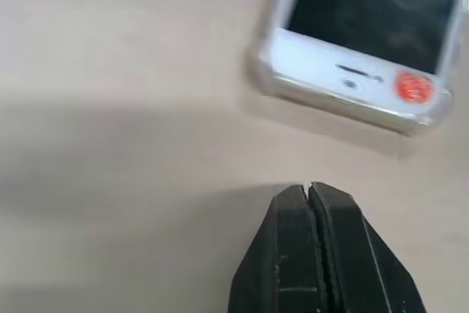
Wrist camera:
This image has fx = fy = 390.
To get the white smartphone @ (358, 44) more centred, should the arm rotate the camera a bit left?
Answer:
No.
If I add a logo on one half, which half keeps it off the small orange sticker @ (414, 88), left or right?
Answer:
Left.
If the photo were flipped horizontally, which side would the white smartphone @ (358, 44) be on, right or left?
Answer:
Left.
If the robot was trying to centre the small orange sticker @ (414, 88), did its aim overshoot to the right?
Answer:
No.
